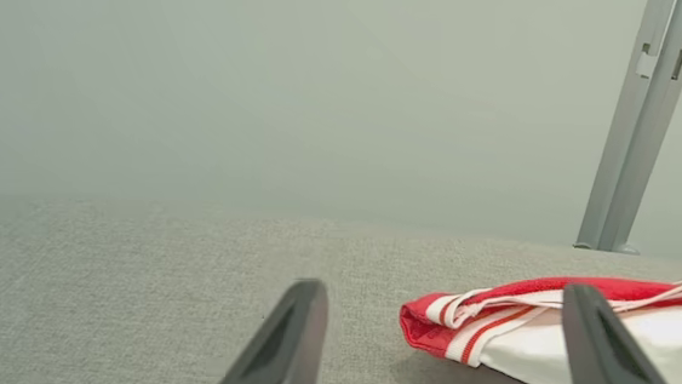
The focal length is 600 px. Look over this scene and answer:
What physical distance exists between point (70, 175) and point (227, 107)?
0.743 ft

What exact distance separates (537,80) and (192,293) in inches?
20.20

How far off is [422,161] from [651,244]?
33.9cm

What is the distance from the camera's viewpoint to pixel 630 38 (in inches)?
26.56

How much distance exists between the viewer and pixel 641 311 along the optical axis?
10.13 inches

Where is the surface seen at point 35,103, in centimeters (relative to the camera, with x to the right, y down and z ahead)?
(-36.1, -10.2, 77.1)

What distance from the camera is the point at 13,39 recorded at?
29.35 inches

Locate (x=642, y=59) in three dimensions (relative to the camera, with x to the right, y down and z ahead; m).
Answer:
(0.356, -0.158, 0.683)

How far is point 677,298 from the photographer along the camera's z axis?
0.257 m

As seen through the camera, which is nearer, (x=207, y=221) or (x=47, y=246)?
(x=47, y=246)

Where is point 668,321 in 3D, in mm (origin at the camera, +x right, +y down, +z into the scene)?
(146, 57, 244)

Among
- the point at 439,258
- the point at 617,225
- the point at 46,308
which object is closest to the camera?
the point at 46,308

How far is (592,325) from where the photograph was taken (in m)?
0.088

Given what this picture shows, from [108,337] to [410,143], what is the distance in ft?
1.644

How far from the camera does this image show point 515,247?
45.5 centimetres

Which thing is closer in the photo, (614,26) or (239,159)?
(614,26)

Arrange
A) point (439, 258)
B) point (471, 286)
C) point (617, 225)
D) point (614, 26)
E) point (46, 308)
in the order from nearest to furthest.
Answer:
1. point (46, 308)
2. point (471, 286)
3. point (439, 258)
4. point (614, 26)
5. point (617, 225)

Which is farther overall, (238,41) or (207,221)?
(238,41)

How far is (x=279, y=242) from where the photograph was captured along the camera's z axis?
1.381ft

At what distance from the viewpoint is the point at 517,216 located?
0.766 metres

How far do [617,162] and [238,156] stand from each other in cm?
48.1

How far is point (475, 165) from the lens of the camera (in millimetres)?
747

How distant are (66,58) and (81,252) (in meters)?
0.434
